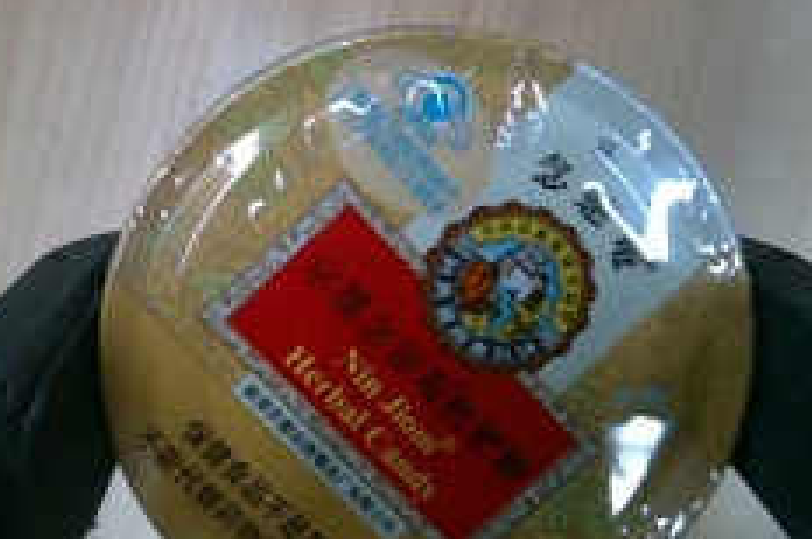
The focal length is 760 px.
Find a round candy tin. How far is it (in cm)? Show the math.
Location: (428, 302)
Endpoints: (103, 339), (747, 339)
Size in the image = 747 - 103 = 644 px
Actual size ≈ 6.0 cm
Depth = focal length * actual size / size in the image = 760 * 6.0 / 644 = 7.1 cm
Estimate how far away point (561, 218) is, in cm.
6.9
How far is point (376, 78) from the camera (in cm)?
6.8
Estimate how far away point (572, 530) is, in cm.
7.1
